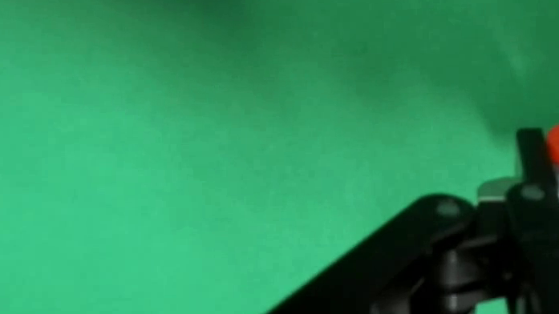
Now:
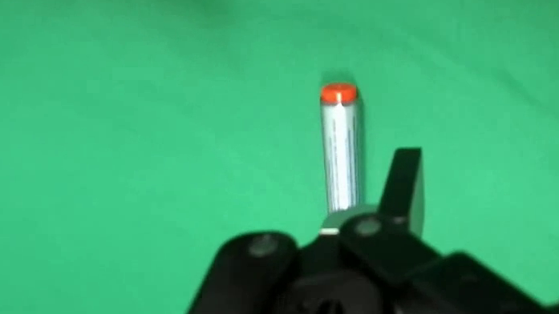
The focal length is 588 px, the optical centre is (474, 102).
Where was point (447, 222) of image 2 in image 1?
out of view
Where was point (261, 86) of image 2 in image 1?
[320, 126]
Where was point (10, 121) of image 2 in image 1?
out of view
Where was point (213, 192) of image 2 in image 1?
[255, 292]
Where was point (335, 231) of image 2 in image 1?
on the gripper
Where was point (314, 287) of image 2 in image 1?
on the gripper
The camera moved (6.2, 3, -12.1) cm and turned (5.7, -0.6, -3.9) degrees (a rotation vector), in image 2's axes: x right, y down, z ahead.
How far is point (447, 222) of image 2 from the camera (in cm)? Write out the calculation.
Match in image 1: out of view, so can't triangulate
Estimated depth ≈ 33.1 cm
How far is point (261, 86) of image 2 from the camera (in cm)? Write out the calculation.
Match in image 1: (320, 126)
Lens distortion: small
With the camera's turn undone = (320, 126) rotated by (-5.7, 0.6, 3.9) degrees = (322, 174)
Parallax in y = 174 - 86 = 88 px
Pixels from centre = 174 - 102 = 72 px
Depth = (focal length × move down - pixels from centre × move ahead) / parallax = (588 × 3 - 72 × (-12.1)) / 88 = (1764 - (-871.2)) / 88 = 2635.2 / 88 = 29.9 cm
